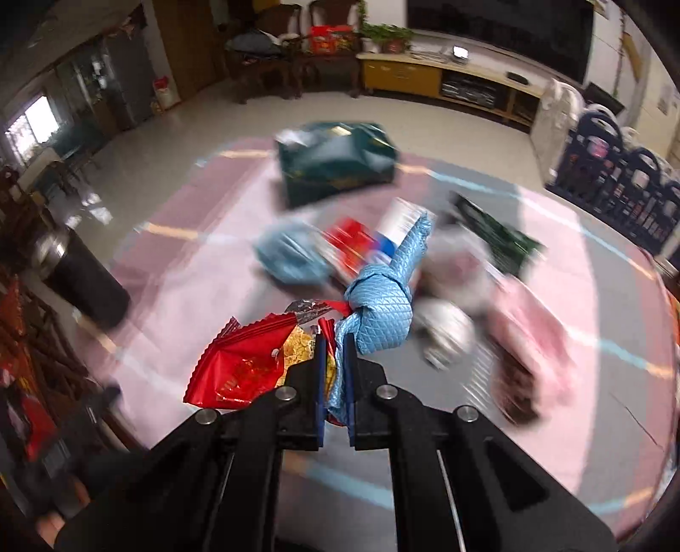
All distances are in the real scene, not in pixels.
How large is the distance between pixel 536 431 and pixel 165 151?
2651mm

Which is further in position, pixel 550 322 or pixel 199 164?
pixel 199 164

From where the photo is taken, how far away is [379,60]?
1.49 m

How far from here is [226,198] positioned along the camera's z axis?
372mm

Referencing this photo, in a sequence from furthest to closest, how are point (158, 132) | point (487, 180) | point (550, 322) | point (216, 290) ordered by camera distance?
point (158, 132), point (487, 180), point (216, 290), point (550, 322)

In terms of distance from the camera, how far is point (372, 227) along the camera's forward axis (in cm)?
30.7

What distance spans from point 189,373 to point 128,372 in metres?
0.09

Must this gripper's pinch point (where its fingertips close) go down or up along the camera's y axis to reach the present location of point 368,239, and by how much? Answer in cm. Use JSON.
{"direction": "up", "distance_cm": 7.3}

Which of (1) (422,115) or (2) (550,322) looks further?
(1) (422,115)

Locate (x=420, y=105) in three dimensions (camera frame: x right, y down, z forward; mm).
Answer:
(664, -1355, 1680)

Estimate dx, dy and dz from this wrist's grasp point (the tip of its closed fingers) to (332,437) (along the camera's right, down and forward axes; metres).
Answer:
(-0.005, 0.097, 0.058)

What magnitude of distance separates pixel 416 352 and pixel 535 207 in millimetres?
316

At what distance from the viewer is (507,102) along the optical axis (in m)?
1.36

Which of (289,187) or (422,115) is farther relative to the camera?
(422,115)

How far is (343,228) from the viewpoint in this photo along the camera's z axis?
10.69 inches

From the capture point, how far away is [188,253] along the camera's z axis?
1.029 feet

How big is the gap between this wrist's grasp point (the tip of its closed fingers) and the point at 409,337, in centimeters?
12.5

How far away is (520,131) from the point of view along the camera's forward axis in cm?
147.2

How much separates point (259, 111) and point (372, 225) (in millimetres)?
2180

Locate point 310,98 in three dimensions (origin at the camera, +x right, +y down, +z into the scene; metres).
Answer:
(-0.227, -1.549, 1.898)

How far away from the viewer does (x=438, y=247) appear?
21.1cm

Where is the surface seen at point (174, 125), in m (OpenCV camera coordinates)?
(-1.833, -1.711, 2.172)

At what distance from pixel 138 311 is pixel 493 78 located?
229.5 centimetres

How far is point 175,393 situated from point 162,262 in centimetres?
19.0

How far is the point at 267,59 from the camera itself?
5.593 feet

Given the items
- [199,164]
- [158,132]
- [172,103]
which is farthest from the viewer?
[172,103]

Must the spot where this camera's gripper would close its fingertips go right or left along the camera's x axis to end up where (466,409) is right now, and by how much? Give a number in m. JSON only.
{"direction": "right", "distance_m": 0.038}
